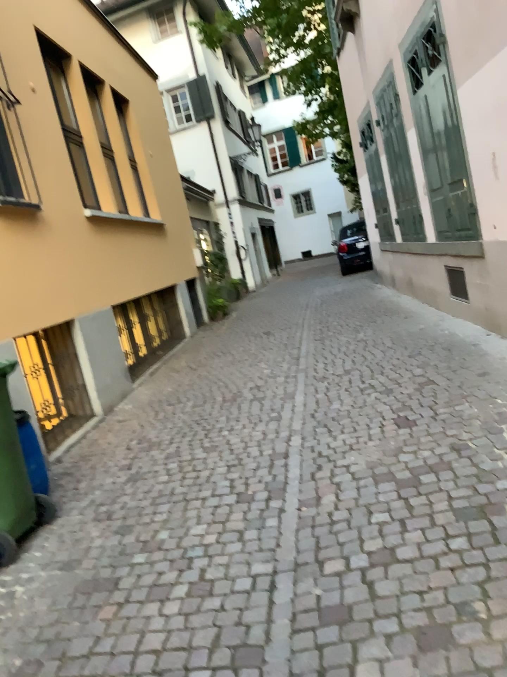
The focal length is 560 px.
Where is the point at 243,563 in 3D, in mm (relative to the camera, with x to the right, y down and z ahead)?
(-41, 1026, 2494)

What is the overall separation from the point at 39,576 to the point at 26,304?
8.19 ft

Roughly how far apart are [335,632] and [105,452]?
2864 millimetres

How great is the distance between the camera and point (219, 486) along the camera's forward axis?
3.35 metres

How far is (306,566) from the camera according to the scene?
2371mm

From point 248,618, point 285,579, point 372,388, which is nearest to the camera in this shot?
point 248,618

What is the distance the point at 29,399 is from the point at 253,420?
66.3 inches

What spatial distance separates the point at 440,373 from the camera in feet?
14.8

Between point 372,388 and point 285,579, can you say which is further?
point 372,388

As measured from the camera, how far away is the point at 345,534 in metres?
2.54

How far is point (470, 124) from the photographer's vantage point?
451cm

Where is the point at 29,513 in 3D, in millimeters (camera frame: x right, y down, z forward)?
(-1249, 1017, 3154)

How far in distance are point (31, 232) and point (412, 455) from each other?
3.57m

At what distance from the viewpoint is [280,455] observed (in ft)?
12.0

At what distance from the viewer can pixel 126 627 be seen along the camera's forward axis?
2.21 metres

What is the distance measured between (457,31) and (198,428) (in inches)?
142

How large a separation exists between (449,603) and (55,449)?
3.68m

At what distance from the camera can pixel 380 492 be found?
2832 millimetres

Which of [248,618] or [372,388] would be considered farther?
[372,388]

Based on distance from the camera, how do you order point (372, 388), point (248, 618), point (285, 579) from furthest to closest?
point (372, 388)
point (285, 579)
point (248, 618)

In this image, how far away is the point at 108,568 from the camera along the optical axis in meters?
2.67

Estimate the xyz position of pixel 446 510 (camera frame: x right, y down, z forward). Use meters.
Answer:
(0.86, 0.79, 2.50)
